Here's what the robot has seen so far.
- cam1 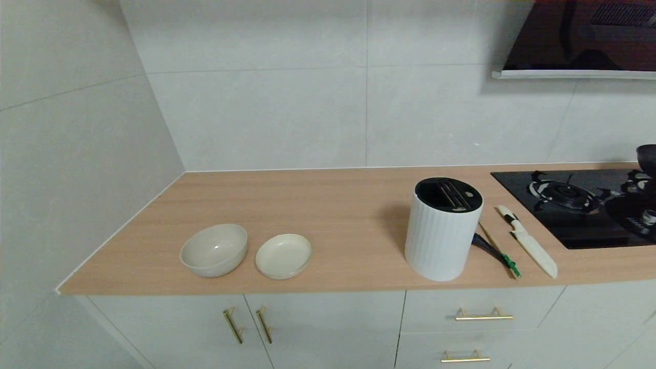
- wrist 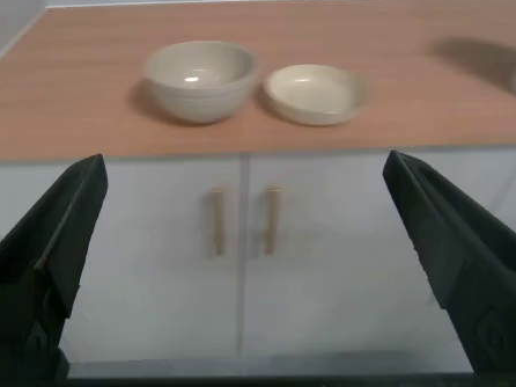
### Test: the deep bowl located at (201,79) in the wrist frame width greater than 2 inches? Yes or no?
yes

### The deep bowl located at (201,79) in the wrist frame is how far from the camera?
21.0 inches

